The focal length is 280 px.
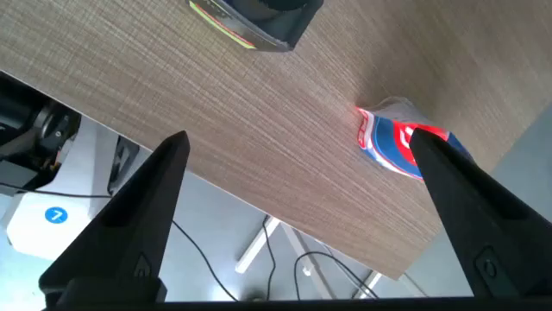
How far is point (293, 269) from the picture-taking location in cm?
152.1

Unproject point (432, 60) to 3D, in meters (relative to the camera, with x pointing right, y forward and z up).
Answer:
(0.159, 0.284, 0.096)

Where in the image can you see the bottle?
(259, 22)

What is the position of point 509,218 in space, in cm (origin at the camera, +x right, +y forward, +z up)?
(6.3, 7.6, -1.7)

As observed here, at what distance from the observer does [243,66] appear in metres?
0.23

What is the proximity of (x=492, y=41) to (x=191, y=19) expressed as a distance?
0.31 m

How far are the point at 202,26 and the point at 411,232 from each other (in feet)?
1.13

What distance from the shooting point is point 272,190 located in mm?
280

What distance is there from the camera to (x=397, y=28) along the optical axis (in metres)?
0.26

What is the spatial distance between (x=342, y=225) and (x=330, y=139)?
0.353 ft

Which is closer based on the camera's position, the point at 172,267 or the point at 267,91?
the point at 267,91

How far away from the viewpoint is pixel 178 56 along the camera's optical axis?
21.5 cm

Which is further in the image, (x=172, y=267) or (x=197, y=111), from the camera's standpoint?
(x=172, y=267)

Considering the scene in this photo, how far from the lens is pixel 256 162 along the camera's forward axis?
26.6 centimetres

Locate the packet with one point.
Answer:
(398, 141)

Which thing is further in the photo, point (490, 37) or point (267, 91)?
point (490, 37)

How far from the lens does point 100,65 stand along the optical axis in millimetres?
201

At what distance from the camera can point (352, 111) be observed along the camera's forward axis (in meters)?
0.28

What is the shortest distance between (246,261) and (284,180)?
1.24 m
